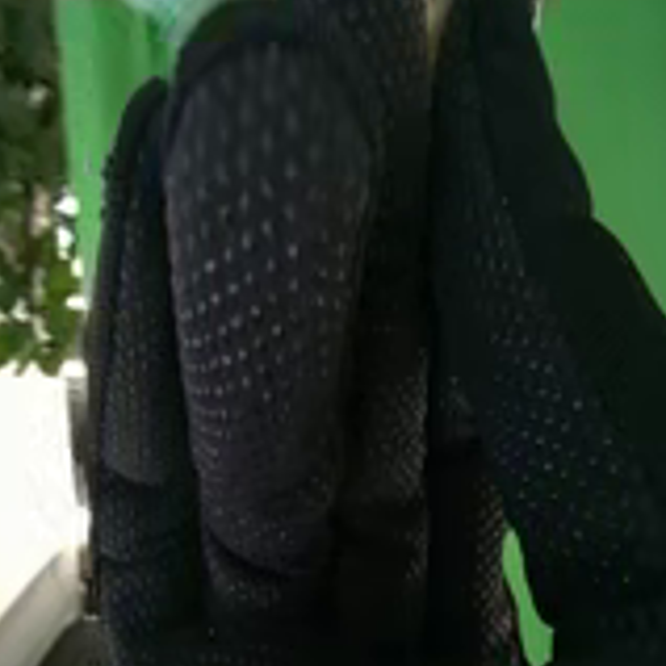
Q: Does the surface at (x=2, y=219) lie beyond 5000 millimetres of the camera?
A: Nope.
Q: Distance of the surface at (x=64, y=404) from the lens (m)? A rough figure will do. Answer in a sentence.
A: The surface at (x=64, y=404) appears at a camera distance of 3.38 metres.
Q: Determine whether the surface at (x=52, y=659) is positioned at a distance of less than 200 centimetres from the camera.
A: Nope.
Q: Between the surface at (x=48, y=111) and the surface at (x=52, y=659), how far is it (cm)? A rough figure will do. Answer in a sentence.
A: Going straight from the surface at (x=52, y=659) to the surface at (x=48, y=111) covers 207 centimetres.
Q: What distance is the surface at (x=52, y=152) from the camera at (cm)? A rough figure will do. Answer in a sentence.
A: Measured from the camera, the surface at (x=52, y=152) is 253 centimetres away.
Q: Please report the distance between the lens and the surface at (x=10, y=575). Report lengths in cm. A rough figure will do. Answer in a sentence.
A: Seen from the camera, the surface at (x=10, y=575) lies at a depth of 287 centimetres.
